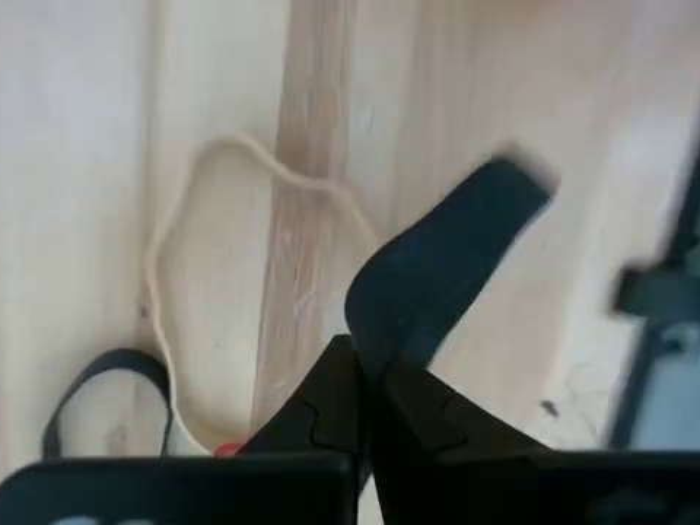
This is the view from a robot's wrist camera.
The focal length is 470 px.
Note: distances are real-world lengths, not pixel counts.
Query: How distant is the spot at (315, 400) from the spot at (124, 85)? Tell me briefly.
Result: 134mm or so.
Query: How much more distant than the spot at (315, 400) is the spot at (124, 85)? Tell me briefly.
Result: That's about 81mm.
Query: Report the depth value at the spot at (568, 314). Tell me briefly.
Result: 231mm from the camera.
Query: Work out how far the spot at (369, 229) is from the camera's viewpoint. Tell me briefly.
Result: Roughly 191mm.
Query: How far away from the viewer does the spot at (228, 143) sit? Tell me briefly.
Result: Looks like 167mm.
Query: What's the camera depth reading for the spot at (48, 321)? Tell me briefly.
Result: Depth: 163mm.
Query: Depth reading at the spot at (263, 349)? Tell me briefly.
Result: 191mm from the camera.
